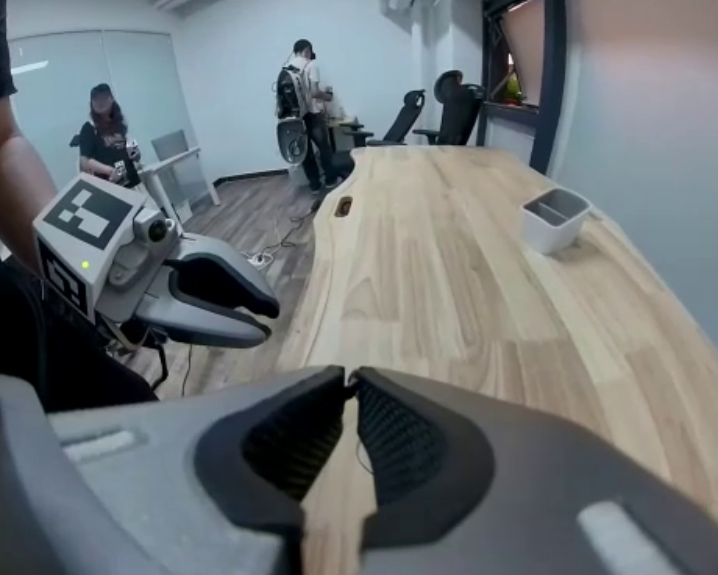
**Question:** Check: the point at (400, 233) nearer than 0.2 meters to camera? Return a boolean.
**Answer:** False

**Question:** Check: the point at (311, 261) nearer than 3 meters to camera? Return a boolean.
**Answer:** True

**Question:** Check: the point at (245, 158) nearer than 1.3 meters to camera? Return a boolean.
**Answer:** False

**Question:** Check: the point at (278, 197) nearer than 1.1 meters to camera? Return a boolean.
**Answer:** False

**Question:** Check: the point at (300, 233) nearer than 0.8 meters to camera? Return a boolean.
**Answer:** False

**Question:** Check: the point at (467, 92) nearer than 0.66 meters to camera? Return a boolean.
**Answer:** False

